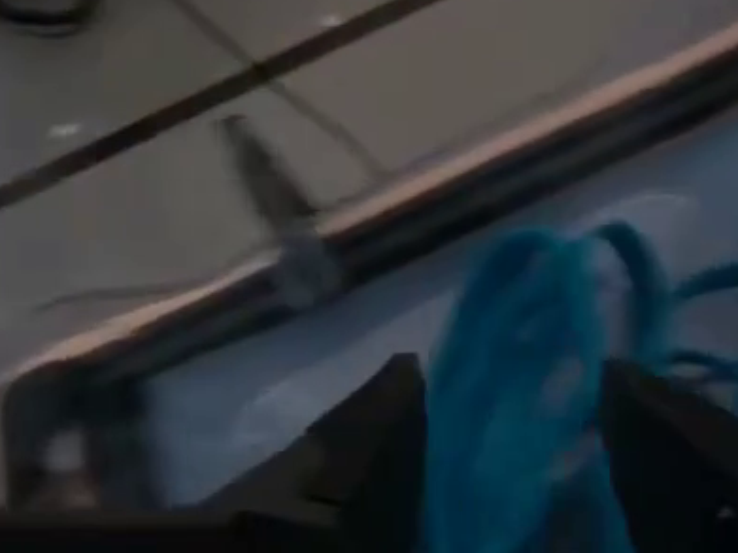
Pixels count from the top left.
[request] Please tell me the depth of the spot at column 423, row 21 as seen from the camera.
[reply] The distance between the lens and the spot at column 423, row 21 is 1.456 m.
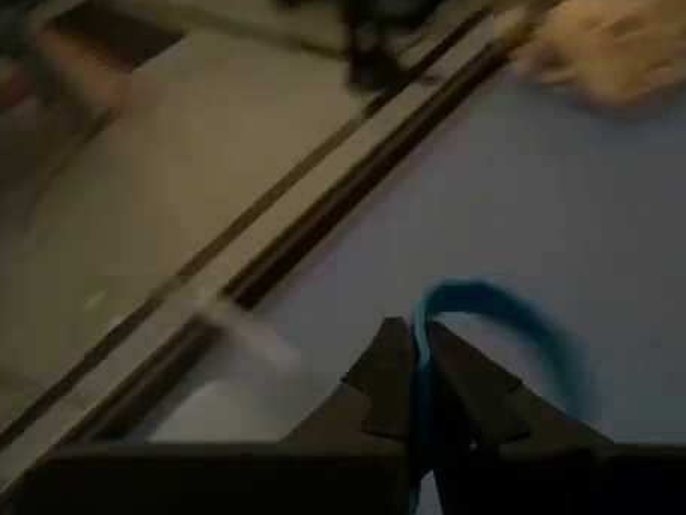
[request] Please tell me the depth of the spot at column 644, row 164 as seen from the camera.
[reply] The distance between the lens and the spot at column 644, row 164 is 0.333 m.
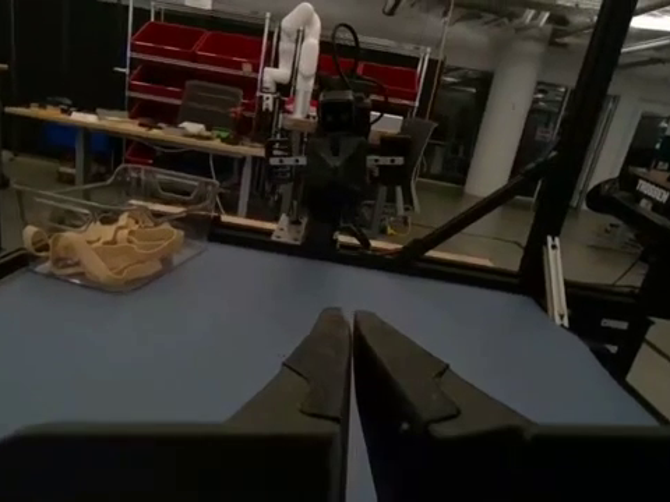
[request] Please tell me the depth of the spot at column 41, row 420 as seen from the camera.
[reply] The distance between the lens and the spot at column 41, row 420 is 0.315 m.
